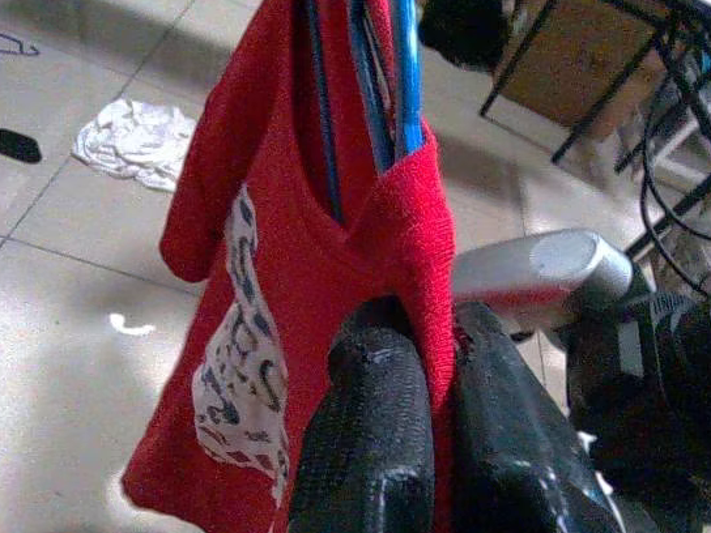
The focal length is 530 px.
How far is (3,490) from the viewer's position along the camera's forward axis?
75.9cm

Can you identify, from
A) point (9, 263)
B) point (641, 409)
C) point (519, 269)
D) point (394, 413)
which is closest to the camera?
point (394, 413)

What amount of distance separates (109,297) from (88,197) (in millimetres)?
240

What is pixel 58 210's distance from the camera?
1047 millimetres

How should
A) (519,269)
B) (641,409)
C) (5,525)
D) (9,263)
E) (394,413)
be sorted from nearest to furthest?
(394,413)
(641,409)
(519,269)
(5,525)
(9,263)

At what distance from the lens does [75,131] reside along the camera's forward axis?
1.180m

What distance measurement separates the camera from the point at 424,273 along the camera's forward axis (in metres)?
0.072

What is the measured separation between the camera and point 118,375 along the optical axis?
35.61 inches

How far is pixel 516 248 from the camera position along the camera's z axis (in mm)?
460

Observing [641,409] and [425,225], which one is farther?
[641,409]

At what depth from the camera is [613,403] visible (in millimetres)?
328

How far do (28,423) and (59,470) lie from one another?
0.089 m

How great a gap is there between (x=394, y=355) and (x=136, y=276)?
104.6 cm

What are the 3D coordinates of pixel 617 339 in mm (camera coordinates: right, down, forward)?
(177, 49, 349)

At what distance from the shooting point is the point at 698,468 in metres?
0.290

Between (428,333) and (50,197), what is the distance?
116.8 cm

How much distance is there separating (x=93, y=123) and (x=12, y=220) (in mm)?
305

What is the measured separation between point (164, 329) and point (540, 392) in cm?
99.3

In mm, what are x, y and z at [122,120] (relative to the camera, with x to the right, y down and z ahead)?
(-524, -327, 1215)

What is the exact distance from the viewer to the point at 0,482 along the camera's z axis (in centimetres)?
76.3

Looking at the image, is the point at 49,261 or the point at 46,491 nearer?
the point at 46,491

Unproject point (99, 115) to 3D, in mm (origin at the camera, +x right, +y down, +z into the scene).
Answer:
(-572, -337, 1212)
